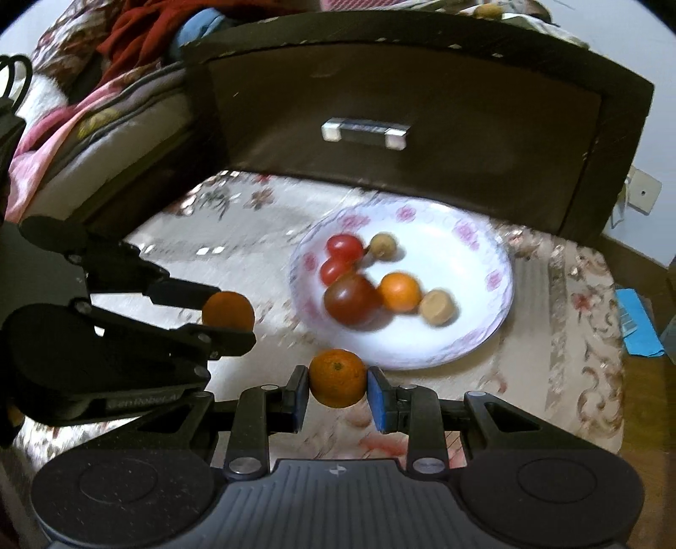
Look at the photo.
Operator: If only the left half of the picture were kept, would the part of the flower-patterned cloth at (x=552, y=361) be cropped out?
Robot: yes
Operator: Suppose the brighter orange at (x=400, y=290) and the white floral plate at (x=454, y=252) traded containers that were each made to measure. Which would end up not fitting, the brighter orange at (x=400, y=290) or the white floral plate at (x=454, y=252)?
Robot: the white floral plate
Operator: If this photo were cut into a left photo and a right photo, which one, left or right, would the white floral plate at (x=454, y=252) mostly fit into?
Robot: right
